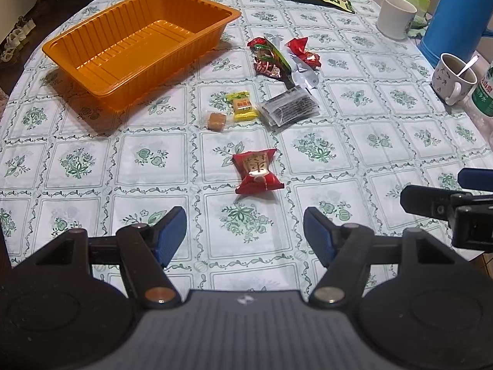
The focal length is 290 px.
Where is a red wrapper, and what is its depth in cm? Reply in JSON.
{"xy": [253, 165], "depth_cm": 30.2}
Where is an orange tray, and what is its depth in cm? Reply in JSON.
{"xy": [124, 51], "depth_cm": 46.2}
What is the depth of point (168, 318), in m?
0.05
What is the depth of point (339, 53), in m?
0.50
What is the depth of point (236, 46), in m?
0.49
